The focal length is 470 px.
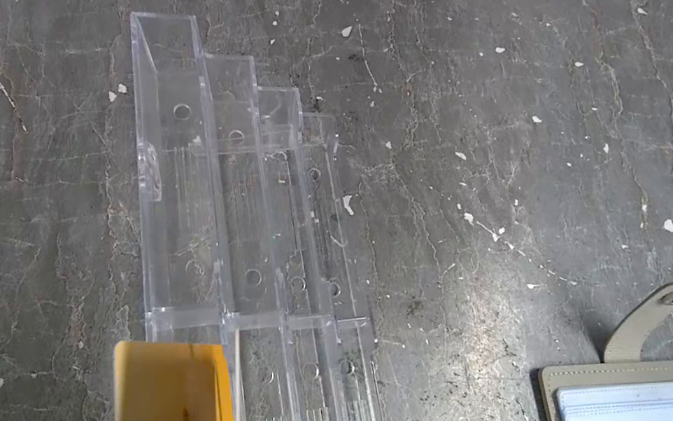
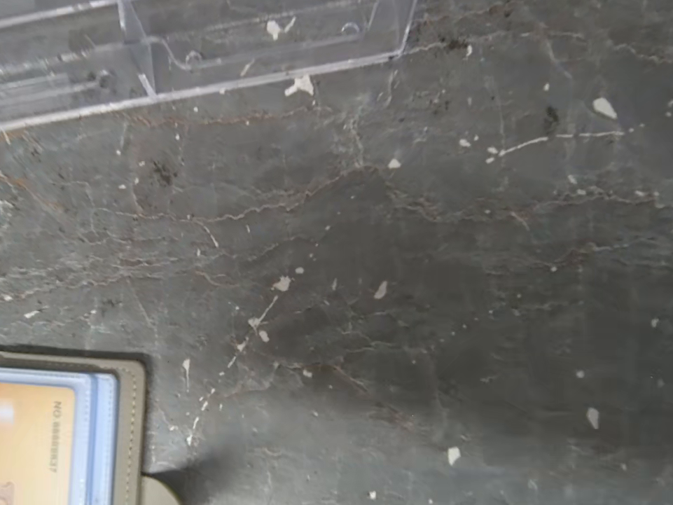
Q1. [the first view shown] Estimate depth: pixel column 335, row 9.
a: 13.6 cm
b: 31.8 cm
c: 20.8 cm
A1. b

